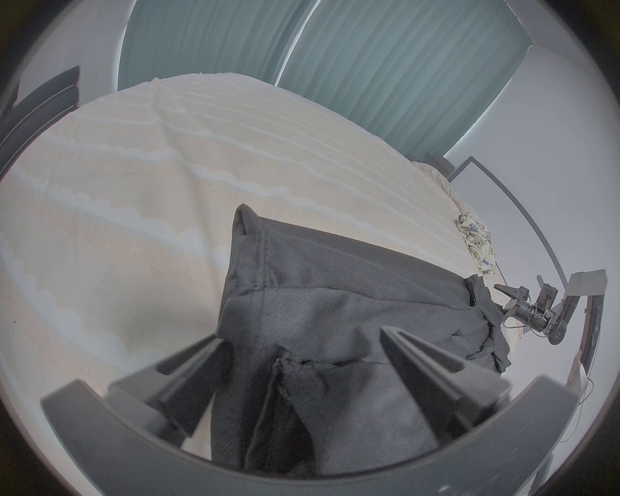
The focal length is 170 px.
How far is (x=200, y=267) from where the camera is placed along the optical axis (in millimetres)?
90

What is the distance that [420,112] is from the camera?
1.097 metres

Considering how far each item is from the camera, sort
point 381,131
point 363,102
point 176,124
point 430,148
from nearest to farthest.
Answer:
point 176,124
point 363,102
point 381,131
point 430,148

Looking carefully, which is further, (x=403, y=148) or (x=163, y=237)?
(x=403, y=148)

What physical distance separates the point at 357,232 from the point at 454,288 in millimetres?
216

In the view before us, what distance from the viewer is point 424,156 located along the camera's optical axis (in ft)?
4.882

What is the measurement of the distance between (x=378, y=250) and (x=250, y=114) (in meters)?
0.344

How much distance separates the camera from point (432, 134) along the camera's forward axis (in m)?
1.269

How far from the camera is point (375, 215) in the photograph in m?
0.230

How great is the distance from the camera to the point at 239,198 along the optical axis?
0.134 metres

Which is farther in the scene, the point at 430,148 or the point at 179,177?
the point at 430,148

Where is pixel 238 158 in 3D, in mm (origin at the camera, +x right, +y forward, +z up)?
(-79, 166, 101)

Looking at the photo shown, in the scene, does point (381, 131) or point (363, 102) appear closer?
point (363, 102)

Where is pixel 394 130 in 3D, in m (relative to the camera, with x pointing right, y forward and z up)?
(0.801, 1.274, 1.100)

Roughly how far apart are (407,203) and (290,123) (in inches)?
12.84

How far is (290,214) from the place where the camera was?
0.495ft

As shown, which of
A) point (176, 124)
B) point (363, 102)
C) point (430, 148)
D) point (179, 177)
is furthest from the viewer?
point (430, 148)

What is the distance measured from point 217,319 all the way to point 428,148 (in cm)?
218.2

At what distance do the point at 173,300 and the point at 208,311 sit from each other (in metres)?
0.020

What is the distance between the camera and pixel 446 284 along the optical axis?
0.217 m

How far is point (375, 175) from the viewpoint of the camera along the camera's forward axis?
35.7 cm

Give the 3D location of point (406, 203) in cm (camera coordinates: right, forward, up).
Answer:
(22.6, 35.0, 10.2)

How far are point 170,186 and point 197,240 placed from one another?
6.0cm
